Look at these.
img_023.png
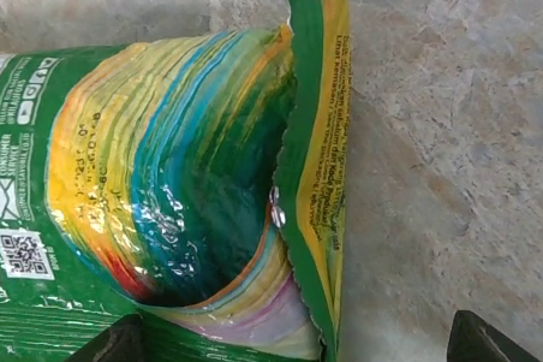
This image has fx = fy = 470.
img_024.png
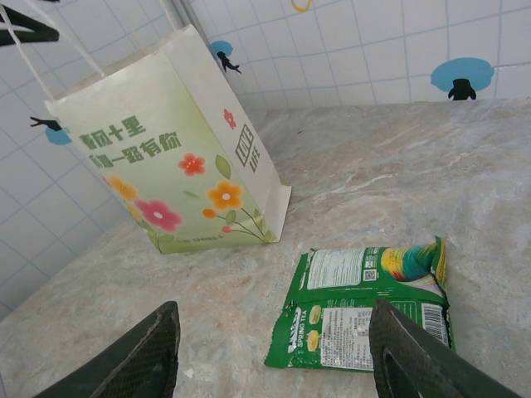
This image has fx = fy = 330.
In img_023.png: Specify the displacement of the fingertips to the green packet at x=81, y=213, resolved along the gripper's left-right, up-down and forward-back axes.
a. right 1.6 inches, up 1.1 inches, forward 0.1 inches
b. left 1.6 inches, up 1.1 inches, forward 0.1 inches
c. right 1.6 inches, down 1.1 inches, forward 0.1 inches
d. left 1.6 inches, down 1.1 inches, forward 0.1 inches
b
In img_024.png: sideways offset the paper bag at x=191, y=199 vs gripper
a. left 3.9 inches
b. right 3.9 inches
a
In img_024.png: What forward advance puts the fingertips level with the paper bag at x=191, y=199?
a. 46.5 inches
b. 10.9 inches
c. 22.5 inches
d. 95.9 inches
b
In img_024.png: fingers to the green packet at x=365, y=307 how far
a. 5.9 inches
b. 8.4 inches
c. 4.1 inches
b
